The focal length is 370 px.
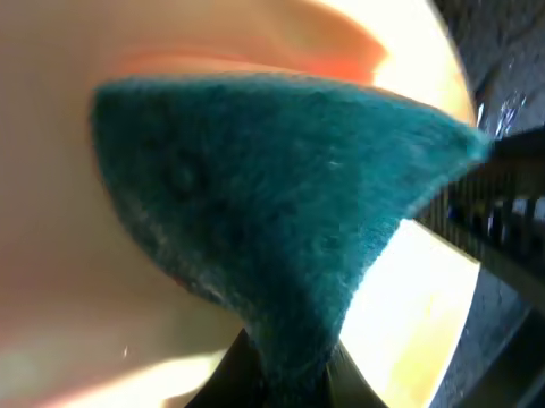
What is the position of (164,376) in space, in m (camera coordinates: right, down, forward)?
(-0.031, 0.050, 0.107)

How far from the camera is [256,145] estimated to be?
0.084 m

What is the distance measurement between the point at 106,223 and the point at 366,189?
0.205 ft

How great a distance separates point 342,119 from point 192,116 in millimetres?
34

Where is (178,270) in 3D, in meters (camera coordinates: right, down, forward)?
(-0.024, 0.017, 0.095)

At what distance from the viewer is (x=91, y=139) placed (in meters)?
0.084

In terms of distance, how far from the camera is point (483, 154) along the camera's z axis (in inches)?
3.37

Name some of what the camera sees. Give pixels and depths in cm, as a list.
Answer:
- sponge [285, 204]: 8.4 cm
- plate [14, 227]: 8.0 cm

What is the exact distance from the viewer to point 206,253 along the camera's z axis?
0.293ft

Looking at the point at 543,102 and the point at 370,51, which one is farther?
the point at 543,102

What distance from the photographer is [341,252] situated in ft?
0.279

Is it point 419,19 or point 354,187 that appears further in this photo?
point 419,19

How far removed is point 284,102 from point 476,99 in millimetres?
77

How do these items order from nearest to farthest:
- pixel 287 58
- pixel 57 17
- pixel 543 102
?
pixel 57 17, pixel 287 58, pixel 543 102

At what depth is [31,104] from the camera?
0.065 meters

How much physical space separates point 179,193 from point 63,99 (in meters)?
0.031

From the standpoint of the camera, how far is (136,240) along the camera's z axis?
0.308ft

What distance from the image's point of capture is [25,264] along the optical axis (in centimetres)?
8.4
